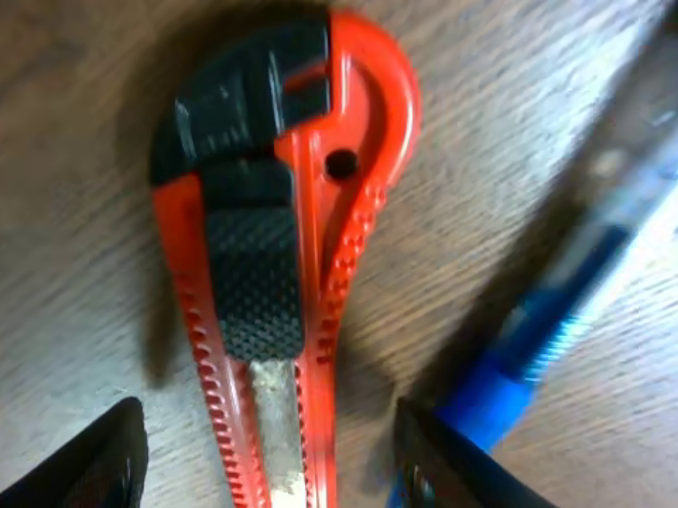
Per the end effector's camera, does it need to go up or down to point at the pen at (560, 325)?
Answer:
Up
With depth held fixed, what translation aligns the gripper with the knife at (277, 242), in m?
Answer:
Right 0.001 m and up 0.046 m
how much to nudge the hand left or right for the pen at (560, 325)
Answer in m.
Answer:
Right 0.051 m
